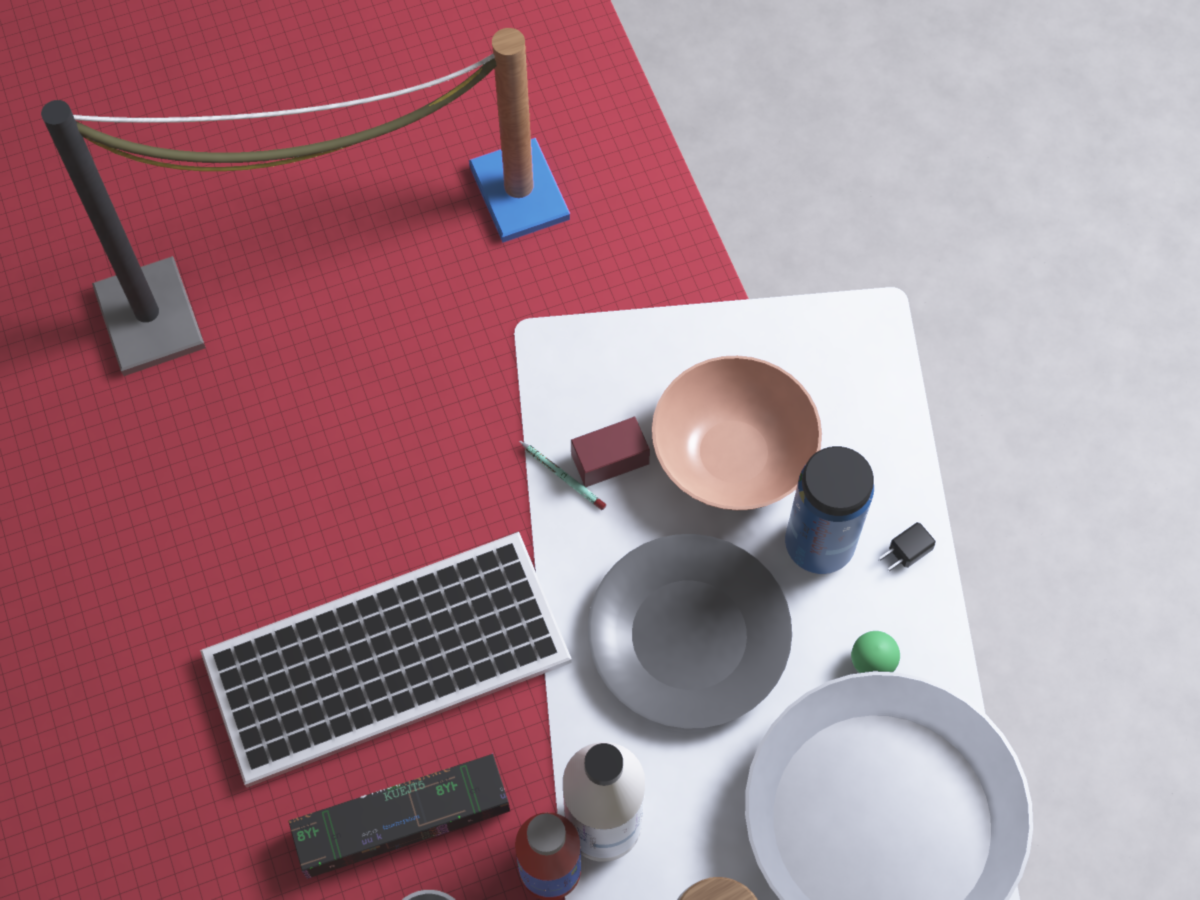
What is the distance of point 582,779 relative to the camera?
147.0 centimetres

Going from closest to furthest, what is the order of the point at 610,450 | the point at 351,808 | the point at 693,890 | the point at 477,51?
the point at 693,890 < the point at 351,808 < the point at 610,450 < the point at 477,51

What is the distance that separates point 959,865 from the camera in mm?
1610

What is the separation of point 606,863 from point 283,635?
1.139ft

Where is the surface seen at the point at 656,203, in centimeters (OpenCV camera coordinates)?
(5.6, -24.4, 188.4)

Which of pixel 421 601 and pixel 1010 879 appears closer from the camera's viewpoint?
pixel 1010 879

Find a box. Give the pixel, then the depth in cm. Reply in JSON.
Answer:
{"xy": [399, 816], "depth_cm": 160.0}

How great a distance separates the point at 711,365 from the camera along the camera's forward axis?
1.758 meters

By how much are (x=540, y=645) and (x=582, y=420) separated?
23.0 cm

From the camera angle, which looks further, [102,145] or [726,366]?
[726,366]

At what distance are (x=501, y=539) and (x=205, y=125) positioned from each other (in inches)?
21.68

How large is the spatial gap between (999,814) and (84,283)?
0.990 metres

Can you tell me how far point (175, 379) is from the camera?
1.805 metres

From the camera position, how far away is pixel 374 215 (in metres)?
1.879

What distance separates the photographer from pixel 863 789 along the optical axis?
163.6 cm

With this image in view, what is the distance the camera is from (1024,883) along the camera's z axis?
96.25 inches

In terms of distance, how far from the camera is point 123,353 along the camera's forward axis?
179.9cm

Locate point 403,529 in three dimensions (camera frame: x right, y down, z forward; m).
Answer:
(-0.180, 0.073, 1.742)

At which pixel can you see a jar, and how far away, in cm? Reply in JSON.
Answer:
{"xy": [829, 509], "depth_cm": 158.7}
